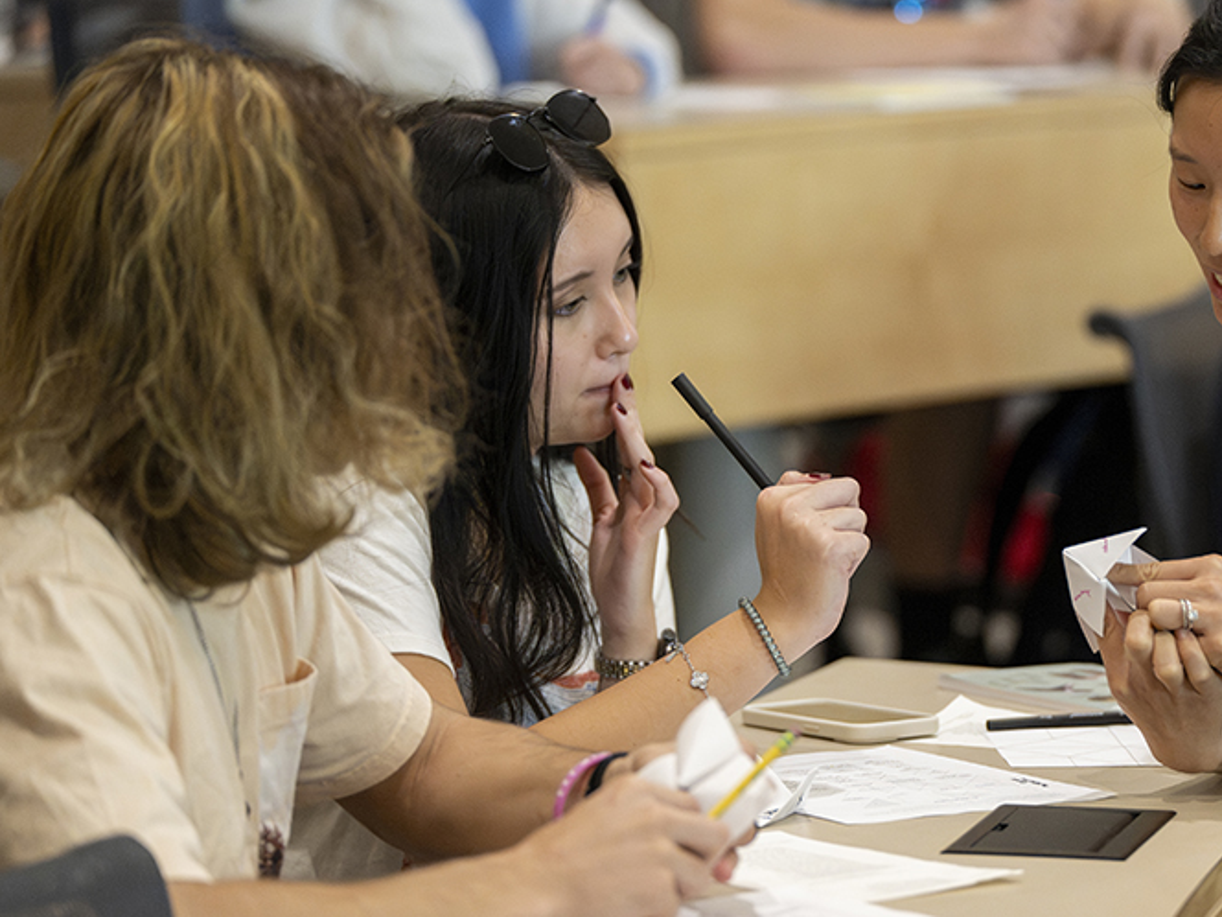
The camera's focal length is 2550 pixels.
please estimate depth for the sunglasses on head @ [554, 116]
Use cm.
225.1 cm.

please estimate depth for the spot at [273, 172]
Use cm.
166.8 cm.

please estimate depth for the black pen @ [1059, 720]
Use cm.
230.3 cm.

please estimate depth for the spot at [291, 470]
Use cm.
166.5 cm.

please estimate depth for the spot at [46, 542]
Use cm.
165.0 cm.

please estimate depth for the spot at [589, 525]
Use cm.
240.8 cm.

